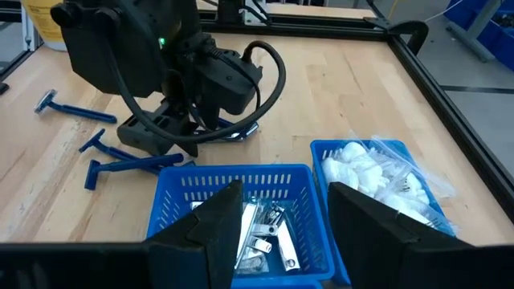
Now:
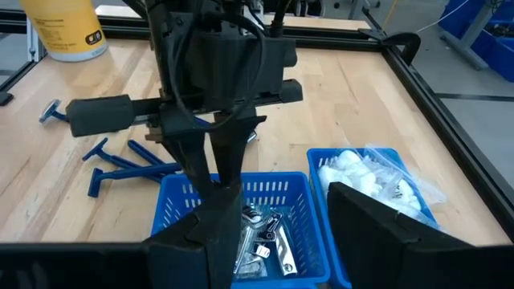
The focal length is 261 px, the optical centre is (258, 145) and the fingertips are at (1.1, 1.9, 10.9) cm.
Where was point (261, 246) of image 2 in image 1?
[262, 241]
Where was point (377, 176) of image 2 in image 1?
[384, 169]
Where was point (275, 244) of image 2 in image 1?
[277, 238]
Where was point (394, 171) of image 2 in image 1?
[402, 164]
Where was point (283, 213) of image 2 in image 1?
[285, 207]
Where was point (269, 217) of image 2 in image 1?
[271, 211]
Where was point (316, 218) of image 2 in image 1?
[320, 212]
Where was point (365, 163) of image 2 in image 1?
[371, 155]
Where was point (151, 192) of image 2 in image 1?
[149, 184]
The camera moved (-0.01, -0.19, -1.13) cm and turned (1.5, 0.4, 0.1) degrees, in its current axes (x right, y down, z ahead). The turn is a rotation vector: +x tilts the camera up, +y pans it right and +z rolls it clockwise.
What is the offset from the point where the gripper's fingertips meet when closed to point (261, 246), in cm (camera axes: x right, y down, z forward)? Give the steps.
Same point in image 1: (262, 241)
Lens distortion: small
With the camera's turn undone = (262, 241) rotated by (-1.5, -0.4, -0.1) degrees = (260, 249)
Parallax in y = 249 - 246 = 3 px, too small to triangulate
Depth by eye ≈ 26.2 cm
Right of the camera = (x - centre x) × depth / focal length = (261 - 258) × 26.2 / 261 = 0.3 cm
Down from the camera = (y - centre y) × depth / focal length = (246 - 145) × 26.2 / 261 = 10.1 cm
Offset = (right, down, depth) - fingertips = (0.3, 10.1, 26.2) - (1.1, 1.9, 10.9) = (-0.8, 8.2, 15.3) cm
Is that point where the fingertips would close? no
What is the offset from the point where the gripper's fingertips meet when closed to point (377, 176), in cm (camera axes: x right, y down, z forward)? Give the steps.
Same point in image 1: (384, 169)
Lens distortion: small
With the camera's turn undone = (384, 169) rotated by (-1.5, -0.4, -0.1) degrees = (382, 176)
Parallax in x = 382 - 377 = 5 px, too small to triangulate
Depth by eye ≈ 26.9 cm
Right of the camera ≈ 12.5 cm
Down from the camera ≈ 3.2 cm
Offset = (right, down, depth) - fingertips = (12.5, 3.2, 26.9) - (1.1, 1.9, 10.9) = (11.4, 1.3, 16.0) cm
Is that point where the fingertips would close? no
